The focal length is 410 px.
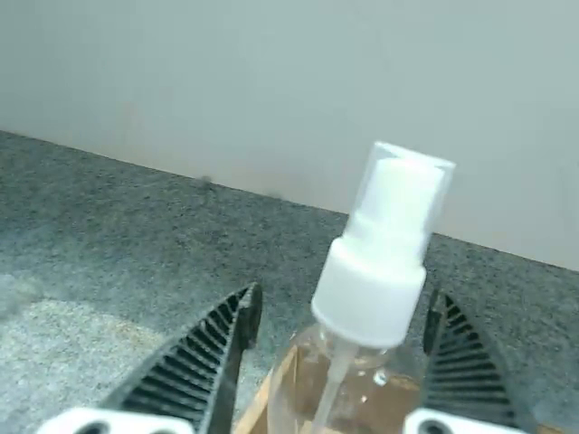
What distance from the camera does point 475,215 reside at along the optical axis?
0.925 feet

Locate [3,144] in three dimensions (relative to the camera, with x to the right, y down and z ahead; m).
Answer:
(-0.278, -0.069, 0.382)

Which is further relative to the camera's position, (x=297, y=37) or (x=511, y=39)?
(x=297, y=37)

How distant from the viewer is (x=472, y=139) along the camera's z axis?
0.253 meters

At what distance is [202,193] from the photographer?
1.089ft

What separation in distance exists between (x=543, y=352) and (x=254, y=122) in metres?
0.234

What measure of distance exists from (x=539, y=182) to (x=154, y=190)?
278 millimetres

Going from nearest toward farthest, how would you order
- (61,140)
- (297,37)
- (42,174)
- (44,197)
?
(297,37)
(44,197)
(42,174)
(61,140)

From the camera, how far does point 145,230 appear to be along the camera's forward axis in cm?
29.0

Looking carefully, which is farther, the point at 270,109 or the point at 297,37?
the point at 270,109

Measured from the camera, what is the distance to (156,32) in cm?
28.9

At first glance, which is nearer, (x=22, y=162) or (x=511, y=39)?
(x=511, y=39)

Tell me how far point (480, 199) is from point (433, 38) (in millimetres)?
109

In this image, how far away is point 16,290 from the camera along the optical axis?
24.0 centimetres

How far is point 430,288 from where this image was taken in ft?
0.841

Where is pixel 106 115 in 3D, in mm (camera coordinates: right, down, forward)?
(-165, -87, 350)

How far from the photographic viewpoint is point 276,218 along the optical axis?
1.013 ft

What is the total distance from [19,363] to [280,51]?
0.229 meters

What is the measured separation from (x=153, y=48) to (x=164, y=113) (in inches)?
1.95

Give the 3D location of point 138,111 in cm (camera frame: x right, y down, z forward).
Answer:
(-13.2, -8.7, 33.6)

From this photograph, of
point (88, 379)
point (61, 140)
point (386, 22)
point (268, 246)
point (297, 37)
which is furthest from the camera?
point (61, 140)

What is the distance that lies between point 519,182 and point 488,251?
5.5cm

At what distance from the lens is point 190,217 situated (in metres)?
0.305
